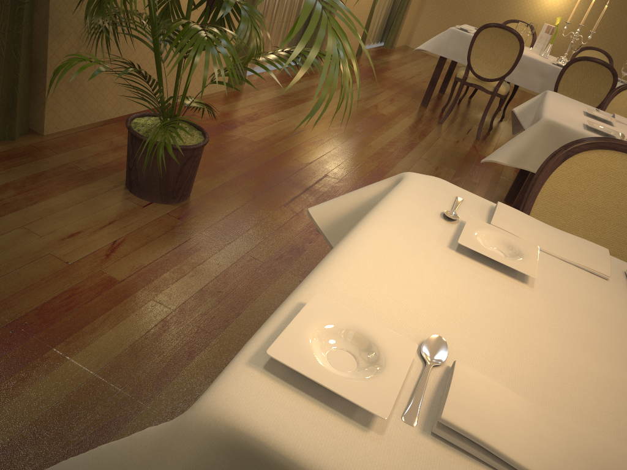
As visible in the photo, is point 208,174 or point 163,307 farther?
point 208,174

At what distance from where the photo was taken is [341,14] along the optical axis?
214 inches

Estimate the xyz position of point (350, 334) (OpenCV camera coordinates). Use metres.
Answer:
(0.05, 0.13, 0.73)

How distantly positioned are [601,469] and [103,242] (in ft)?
5.90

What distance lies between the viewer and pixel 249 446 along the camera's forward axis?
57 centimetres

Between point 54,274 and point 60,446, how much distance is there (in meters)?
0.67

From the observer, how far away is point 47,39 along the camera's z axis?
2.37 m

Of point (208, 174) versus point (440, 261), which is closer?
point (440, 261)

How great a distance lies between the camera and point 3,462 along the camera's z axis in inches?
48.4

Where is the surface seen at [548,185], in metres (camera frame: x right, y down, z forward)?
(0.69, -0.15, 1.60)

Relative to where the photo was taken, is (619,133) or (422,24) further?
(422,24)

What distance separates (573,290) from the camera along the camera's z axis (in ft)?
3.53

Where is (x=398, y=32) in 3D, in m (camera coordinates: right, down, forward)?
(1.25, -2.96, 7.94)

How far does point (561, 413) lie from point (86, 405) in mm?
1167

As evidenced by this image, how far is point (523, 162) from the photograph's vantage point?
2633 mm

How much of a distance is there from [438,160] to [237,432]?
12.1 ft

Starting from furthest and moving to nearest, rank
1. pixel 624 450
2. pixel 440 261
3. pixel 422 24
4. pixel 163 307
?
1. pixel 422 24
2. pixel 163 307
3. pixel 440 261
4. pixel 624 450

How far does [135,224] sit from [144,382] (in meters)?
0.82

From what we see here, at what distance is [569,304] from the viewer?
1.02m

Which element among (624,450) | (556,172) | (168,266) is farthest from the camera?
(168,266)

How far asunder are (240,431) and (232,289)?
1451 mm

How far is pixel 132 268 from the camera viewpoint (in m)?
1.94

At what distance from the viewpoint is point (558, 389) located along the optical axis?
2.58 ft
